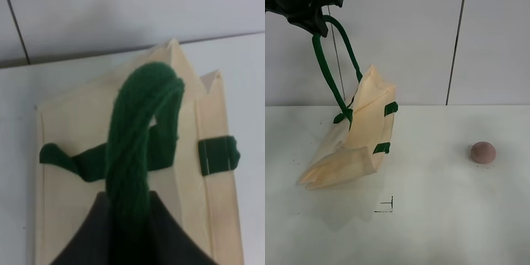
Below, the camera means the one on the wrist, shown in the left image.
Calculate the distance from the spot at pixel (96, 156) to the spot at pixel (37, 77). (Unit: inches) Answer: Straight line: 6.0 in.
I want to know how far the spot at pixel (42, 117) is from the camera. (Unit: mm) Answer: That's 473 mm.
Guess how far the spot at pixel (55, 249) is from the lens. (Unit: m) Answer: That's 0.430 m.
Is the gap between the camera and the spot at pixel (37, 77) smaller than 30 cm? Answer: no
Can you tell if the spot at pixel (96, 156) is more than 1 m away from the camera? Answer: no
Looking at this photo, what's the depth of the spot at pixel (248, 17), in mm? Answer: The depth is 515 mm.
